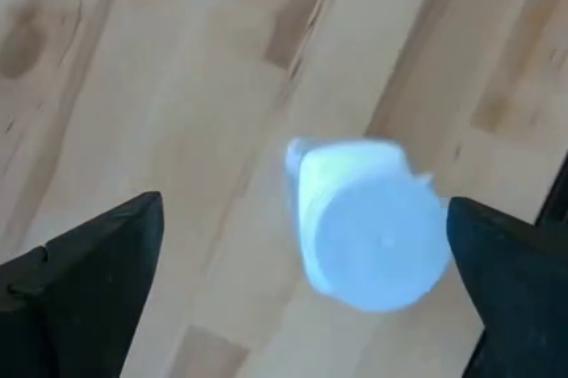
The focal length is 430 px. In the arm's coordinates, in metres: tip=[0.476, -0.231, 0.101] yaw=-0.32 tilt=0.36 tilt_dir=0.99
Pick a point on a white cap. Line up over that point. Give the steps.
White cap: at (378, 238)
Spot straight below the gripper: (305, 210)
Error right in the image ≈ 0.021 m
Error up in the image ≈ -0.008 m
Image right, in the arm's axes = (cos(yaw), sin(yaw)) = (cos(-0.32), sin(-0.32)) = (0.949, -0.315)
Image up, in the arm's axes = (-sin(yaw), cos(yaw)) = (0.315, 0.949)
Move = error right × image right + error up × image up = 0.021 × (0.949, -0.315) + (-0.008) × (0.315, 0.949) = (0.017, -0.014) m
Target = tip + move = (0.476, -0.231) + (0.017, -0.014) = (0.493, -0.245) m
Length of the move = √(0.017² + (-0.014)²) = 0.022 m
Already lined up (within 0.02 m)? 0.022 ≥ 0.02, so no
